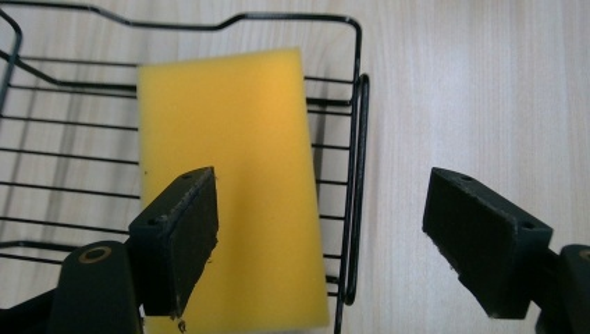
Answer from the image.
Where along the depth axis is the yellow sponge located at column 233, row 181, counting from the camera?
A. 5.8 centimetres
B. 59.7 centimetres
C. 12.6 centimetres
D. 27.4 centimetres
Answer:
C
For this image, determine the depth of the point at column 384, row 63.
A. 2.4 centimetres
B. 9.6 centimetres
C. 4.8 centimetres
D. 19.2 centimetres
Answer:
D
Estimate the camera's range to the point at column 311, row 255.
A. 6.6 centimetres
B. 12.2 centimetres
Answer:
B
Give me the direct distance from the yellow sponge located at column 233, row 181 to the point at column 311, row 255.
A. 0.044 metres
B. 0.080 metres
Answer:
A
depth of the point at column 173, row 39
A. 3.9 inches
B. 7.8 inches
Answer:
B
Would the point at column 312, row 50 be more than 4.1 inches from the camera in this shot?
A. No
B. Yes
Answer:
B
